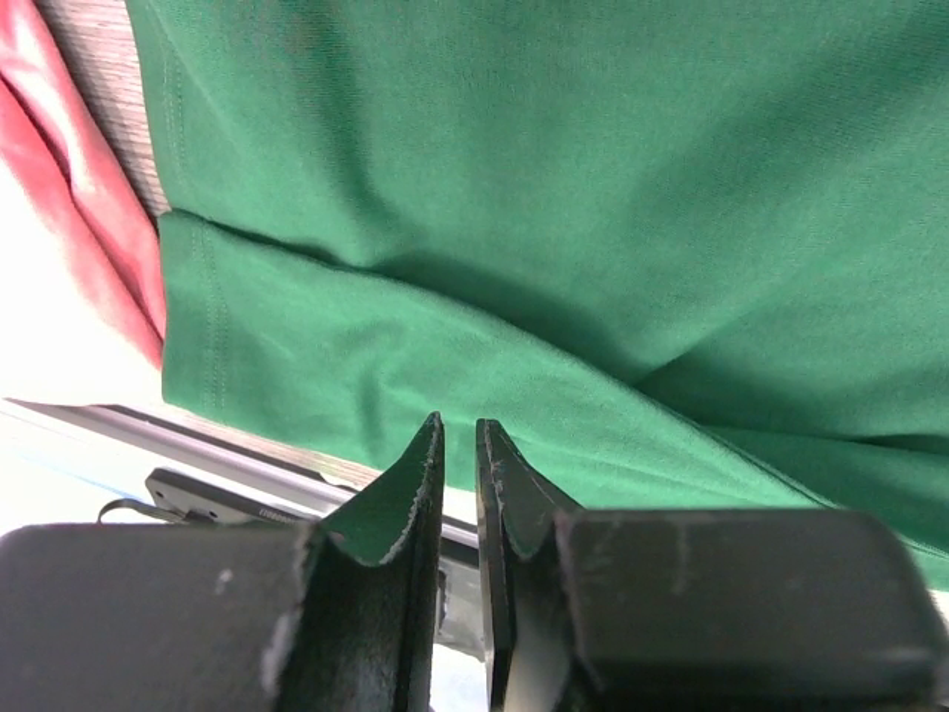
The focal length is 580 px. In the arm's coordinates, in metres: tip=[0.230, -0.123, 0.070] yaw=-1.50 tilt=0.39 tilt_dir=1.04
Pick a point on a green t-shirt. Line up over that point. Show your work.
Green t-shirt: at (593, 223)
Going straight down, the gripper lands at: (508, 335)
Error right in the picture ≈ 0.021 m
Error up in the picture ≈ 0.036 m
Picture right, in the arm's axes = (cos(yaw), sin(yaw)) = (cos(-1.50), sin(-1.50)) = (0.071, -0.997)
Picture up, in the arm's axes = (-sin(yaw), cos(yaw)) = (0.997, 0.071)
Move = error right × picture right + error up × picture up = 0.021 × (0.071, -0.997) + 0.036 × (0.997, 0.071) = (0.037, -0.018) m
Goal = tip + move = (0.230, -0.123) + (0.037, -0.018) = (0.267, -0.141) m
Distance to move = √(0.037² + (-0.018)²) = 0.041 m
Lined up to begin with (within 0.02 m)? 0.041 ≥ 0.02, so no
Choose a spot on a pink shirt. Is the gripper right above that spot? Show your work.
Pink shirt: at (74, 163)
Going straight down, the gripper lands at: (508, 335)
Error right in the picture ≈ -0.156 m
Error up in the picture ≈ 0.037 m
Picture right, in the arm's axes = (cos(yaw), sin(yaw)) = (cos(-1.50), sin(-1.50)) = (0.071, -0.997)
Picture up, in the arm's axes = (-sin(yaw), cos(yaw)) = (0.997, 0.071)
Move = error right × picture right + error up × picture up = -0.156 × (0.071, -0.997) + 0.037 × (0.997, 0.071) = (0.026, 0.158) m
Goal = tip + move = (0.230, -0.123) + (0.026, 0.158) = (0.256, 0.035) m
Distance to move = √(0.026² + 0.158²) = 0.160 m
Lined up (within 0.02 m)? 0.160 ≥ 0.02, so no
